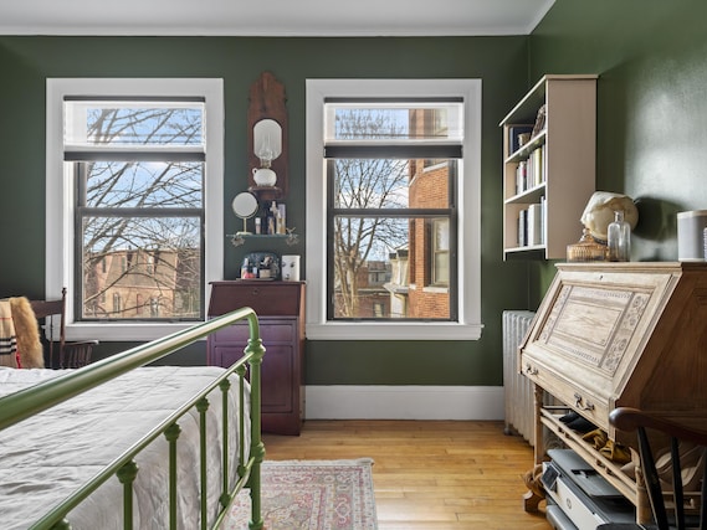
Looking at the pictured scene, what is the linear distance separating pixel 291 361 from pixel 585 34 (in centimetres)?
261

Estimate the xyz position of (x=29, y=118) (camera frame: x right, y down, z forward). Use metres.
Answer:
(-2.34, -1.06, 3.59)

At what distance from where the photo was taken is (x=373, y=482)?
260 centimetres

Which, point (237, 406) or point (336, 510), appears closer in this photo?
point (237, 406)

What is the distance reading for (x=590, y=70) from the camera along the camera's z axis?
2698mm

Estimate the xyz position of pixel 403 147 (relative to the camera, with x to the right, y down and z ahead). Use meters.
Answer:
(0.36, -0.86, 3.61)

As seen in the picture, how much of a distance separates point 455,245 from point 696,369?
237 cm

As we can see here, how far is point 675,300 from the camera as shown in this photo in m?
1.40

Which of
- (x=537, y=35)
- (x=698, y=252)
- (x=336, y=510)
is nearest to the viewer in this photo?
(x=698, y=252)

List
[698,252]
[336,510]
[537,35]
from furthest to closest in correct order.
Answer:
[537,35]
[336,510]
[698,252]

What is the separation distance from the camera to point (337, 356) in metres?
3.64

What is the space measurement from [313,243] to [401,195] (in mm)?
763

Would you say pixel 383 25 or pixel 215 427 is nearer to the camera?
pixel 215 427

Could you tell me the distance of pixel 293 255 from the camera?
11.8ft

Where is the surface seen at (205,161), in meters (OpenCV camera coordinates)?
(-1.07, -0.75, 3.60)

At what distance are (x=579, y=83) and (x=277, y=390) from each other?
2511 mm

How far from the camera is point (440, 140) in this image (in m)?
3.62

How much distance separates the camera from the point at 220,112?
3586 millimetres

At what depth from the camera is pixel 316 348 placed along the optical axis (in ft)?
11.9

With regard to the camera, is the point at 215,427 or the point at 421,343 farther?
the point at 421,343

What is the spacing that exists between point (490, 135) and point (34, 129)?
3292 millimetres

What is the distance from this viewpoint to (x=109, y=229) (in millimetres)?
3732

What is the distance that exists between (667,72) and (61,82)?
12.3 feet
